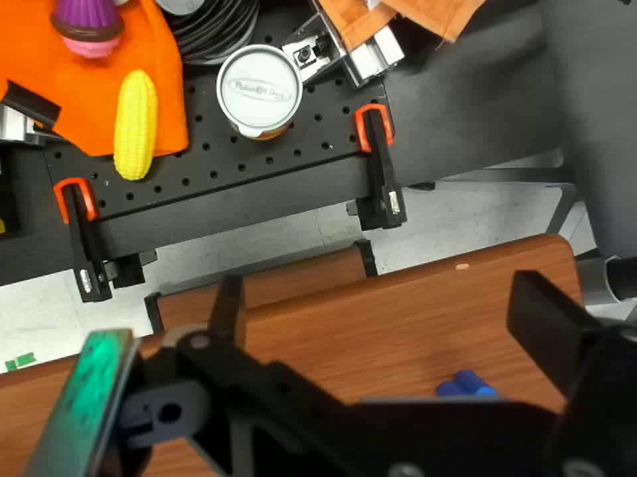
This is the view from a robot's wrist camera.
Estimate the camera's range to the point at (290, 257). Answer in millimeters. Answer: 1145 millimeters
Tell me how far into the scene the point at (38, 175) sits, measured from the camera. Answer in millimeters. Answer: 432 millimeters
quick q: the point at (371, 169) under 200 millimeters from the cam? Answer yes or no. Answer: no
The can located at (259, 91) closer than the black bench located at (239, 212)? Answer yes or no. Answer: yes
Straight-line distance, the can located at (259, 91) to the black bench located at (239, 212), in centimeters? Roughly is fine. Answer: 11 centimeters
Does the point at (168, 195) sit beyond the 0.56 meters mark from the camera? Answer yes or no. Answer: no
